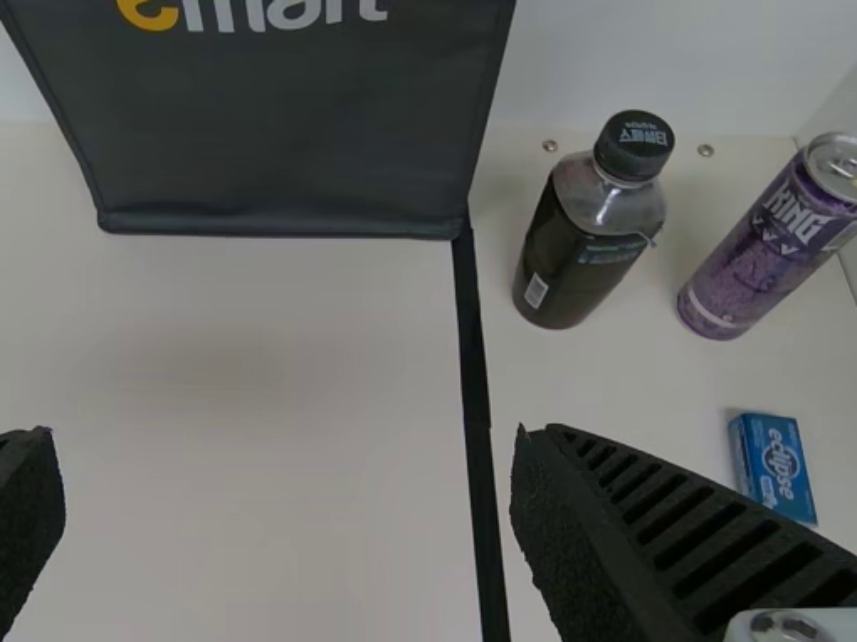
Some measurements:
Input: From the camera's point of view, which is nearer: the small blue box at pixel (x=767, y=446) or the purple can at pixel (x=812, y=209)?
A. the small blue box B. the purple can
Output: B. the purple can
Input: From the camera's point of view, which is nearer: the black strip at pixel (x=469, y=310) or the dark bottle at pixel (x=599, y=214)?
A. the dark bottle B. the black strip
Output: A. the dark bottle
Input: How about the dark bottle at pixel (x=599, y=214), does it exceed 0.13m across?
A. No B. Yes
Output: A. No
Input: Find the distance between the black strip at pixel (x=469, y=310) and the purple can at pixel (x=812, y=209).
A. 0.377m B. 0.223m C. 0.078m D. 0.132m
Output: B. 0.223m
